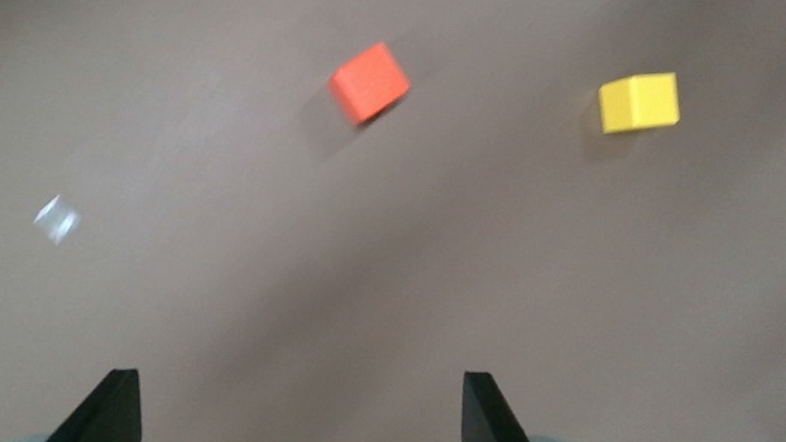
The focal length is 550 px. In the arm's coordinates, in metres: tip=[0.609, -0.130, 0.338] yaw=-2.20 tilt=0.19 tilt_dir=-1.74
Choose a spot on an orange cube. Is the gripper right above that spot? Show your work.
Orange cube: pixel (369, 84)
Going straight down, the gripper lands at: (265, 242)
Error right in the picture: about 0.093 m
Error up in the picture: about 0.141 m
Picture right, in the arm's axes = (cos(yaw), sin(yaw)) = (cos(-2.20), sin(-2.20)) = (-0.589, -0.808)
Picture up, in the arm's axes = (-sin(yaw), cos(yaw)) = (0.808, -0.589)
Move = error right * picture right + error up * picture up = 0.093 * (-0.589, -0.808) + 0.141 * (0.808, -0.589) = (0.059, -0.158) m
Goal = tip + move = (0.609, -0.130) + (0.059, -0.158) = (0.668, -0.288) m
Length of the move = sqrt(0.059^2 + (-0.158)^2) = 0.169 m
Lined up (within 0.02 m)? 0.169 >= 0.02, so no
